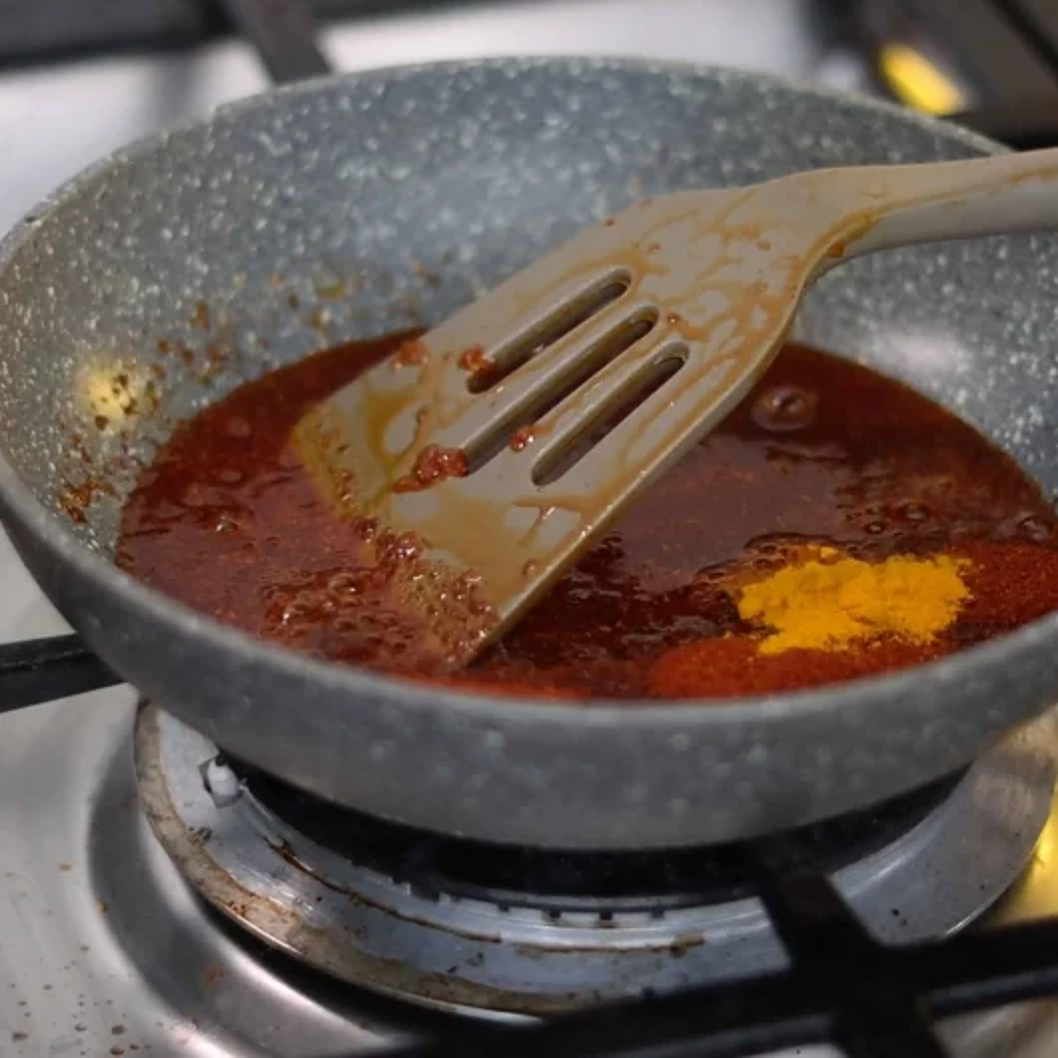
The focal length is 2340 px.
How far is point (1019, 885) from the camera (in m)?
0.322
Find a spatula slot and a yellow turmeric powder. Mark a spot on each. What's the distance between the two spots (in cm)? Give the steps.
Spatula slot: pixel (561, 388), depth ≈ 36.3 cm
Yellow turmeric powder: pixel (855, 601), depth ≈ 34.2 cm
Gap across the image ≈ 5.4 cm
Depth gap = 36.3 − 34.2 = 2.1 cm
Total distance = √(gap across the image² + depth gap²) = √(5.4² + 2.1²) = 5.8 cm
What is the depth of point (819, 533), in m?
0.367
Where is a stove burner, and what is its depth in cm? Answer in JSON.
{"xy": [559, 897], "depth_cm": 30.9}
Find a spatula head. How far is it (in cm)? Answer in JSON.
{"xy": [559, 400], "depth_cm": 36.4}
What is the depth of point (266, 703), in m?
0.272
